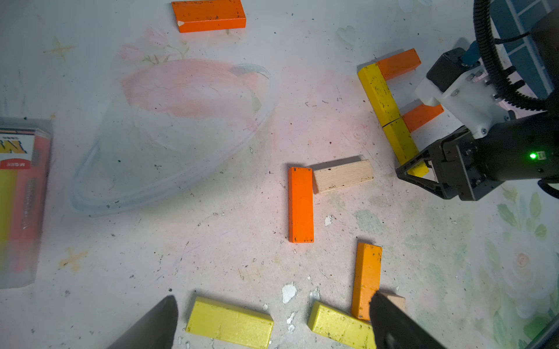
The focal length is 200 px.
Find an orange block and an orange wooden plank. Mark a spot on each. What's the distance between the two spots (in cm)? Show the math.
Orange block: pixel (208, 15), depth ≈ 25.2 cm
Orange wooden plank: pixel (369, 252), depth ≈ 25.6 cm
Gap in the image plane ≈ 35.5 cm
Depth gap = 25.6 - 25.2 = 0.4 cm
Distance = √(gap in the image plane² + depth gap²) = √(35.5² + 0.4²) = 35.5 cm
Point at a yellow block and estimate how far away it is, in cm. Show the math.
Location: (231, 324)
Edge pixels: (191, 313), (270, 333)
Size in the image = √((270 - 191)² + (333 - 313)²) = 81 px
Real size ≈ 8.7 cm
Depth = focal length × real size / size in the image = 200 × 8.7 / 81 = 21.5 cm
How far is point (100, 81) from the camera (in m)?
0.225
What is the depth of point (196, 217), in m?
0.228
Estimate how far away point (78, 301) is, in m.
0.193
